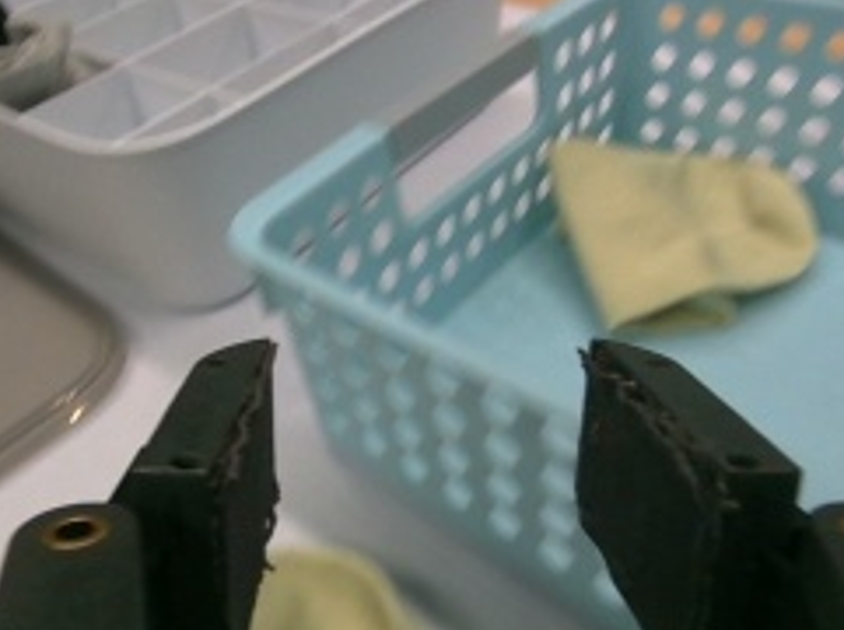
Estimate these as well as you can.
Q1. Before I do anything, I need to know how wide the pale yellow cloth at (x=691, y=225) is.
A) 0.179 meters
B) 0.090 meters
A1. B

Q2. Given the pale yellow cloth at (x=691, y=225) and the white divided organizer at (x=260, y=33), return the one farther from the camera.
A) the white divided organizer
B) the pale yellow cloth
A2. A

